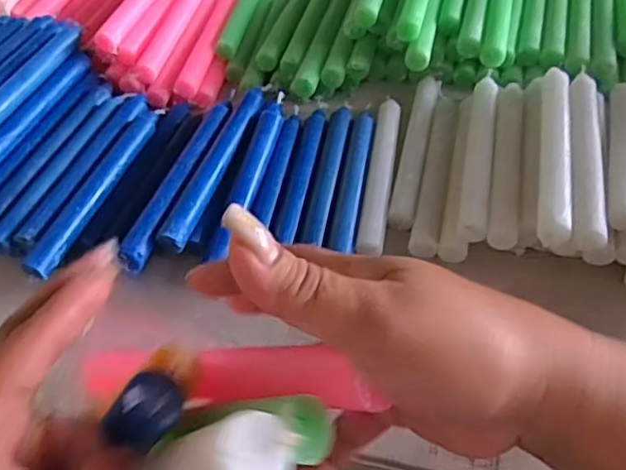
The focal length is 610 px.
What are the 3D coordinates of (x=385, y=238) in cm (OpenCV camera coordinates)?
(5.8, 0.3, 49.6)

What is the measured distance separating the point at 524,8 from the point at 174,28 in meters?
0.383

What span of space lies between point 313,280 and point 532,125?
420 millimetres

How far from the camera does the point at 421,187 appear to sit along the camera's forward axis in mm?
525

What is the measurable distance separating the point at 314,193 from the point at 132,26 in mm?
299

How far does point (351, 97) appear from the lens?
0.644 m

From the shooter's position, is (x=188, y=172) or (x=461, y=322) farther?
(x=188, y=172)

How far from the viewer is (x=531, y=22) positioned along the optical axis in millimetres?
649

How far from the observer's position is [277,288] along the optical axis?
18.4 cm

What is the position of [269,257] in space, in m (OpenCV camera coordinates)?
(-0.013, 0.007, 0.185)

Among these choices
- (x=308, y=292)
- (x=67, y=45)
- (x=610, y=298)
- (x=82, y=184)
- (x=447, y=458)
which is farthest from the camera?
(x=67, y=45)

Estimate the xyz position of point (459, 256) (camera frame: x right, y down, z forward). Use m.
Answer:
(0.113, 0.016, 0.479)

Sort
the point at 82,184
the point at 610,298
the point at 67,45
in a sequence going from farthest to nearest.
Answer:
the point at 67,45 → the point at 82,184 → the point at 610,298

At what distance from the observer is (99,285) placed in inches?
9.49

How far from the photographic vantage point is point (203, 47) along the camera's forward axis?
0.662 m

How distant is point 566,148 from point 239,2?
426 mm

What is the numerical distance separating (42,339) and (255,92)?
42.6 cm

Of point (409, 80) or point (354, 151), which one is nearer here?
point (354, 151)

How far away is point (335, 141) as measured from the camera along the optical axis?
1.875 feet

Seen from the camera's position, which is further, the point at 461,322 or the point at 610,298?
the point at 610,298

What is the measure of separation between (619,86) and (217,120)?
1.238 feet

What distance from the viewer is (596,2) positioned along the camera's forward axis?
0.675m

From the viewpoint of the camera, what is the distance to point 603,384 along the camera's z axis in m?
0.190
